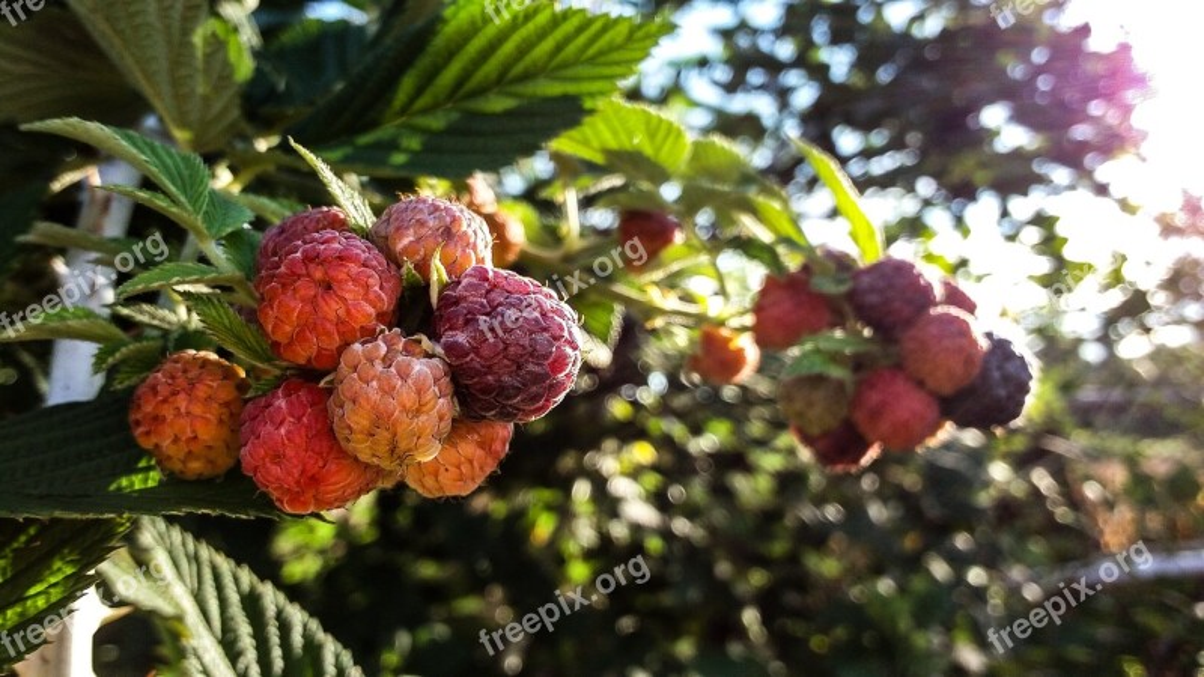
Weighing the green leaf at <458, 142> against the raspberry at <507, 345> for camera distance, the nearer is the raspberry.
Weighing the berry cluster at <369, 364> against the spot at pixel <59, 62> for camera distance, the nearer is the berry cluster at <369, 364>.
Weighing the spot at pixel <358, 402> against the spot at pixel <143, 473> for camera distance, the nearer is the spot at pixel <358, 402>.
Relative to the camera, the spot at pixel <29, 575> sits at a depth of 7 inches.
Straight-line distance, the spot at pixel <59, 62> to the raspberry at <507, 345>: 4 inches.
